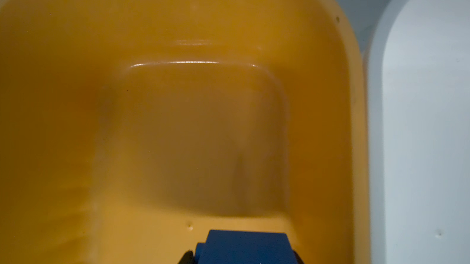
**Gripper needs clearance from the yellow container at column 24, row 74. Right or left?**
right

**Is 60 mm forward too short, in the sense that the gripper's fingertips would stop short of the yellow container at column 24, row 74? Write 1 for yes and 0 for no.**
0

